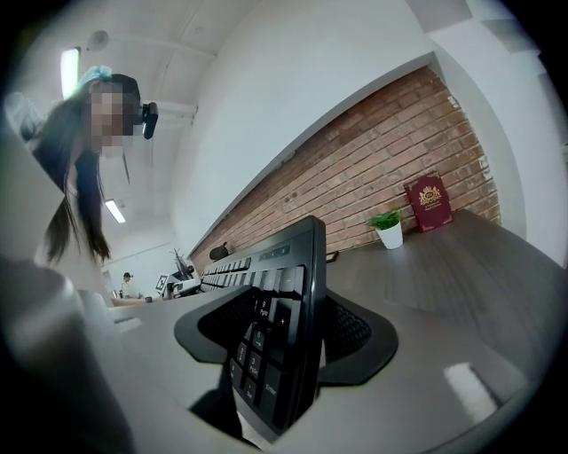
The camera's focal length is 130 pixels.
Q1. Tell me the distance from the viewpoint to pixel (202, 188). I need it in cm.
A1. Estimated at 124.0 cm.

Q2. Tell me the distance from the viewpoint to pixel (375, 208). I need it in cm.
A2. Estimated at 54.0 cm.

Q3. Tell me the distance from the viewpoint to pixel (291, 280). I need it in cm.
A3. Estimated at 8.1 cm.

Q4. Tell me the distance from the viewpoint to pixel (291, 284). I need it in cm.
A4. Estimated at 8.0 cm.

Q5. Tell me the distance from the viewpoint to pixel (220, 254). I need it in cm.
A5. Estimated at 131.2 cm.

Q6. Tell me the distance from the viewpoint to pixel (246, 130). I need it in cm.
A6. Estimated at 72.5 cm.

